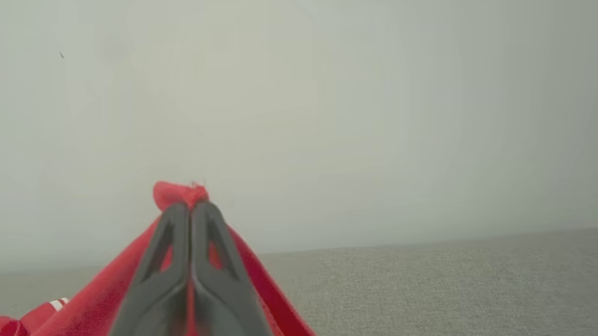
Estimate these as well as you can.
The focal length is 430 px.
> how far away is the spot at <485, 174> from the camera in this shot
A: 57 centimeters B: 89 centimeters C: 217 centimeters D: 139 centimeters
A: 57 centimeters
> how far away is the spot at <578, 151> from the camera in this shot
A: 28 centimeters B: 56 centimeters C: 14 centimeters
B: 56 centimeters
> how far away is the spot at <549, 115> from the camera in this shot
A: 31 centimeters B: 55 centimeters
B: 55 centimeters
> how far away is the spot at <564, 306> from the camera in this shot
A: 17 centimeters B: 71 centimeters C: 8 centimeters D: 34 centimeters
D: 34 centimeters
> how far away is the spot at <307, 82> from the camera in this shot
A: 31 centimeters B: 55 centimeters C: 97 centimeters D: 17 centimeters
B: 55 centimeters
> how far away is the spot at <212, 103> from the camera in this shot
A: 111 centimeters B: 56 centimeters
B: 56 centimeters
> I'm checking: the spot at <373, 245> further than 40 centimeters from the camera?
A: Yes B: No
A: Yes
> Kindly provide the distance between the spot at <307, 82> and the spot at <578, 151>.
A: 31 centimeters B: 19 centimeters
A: 31 centimeters
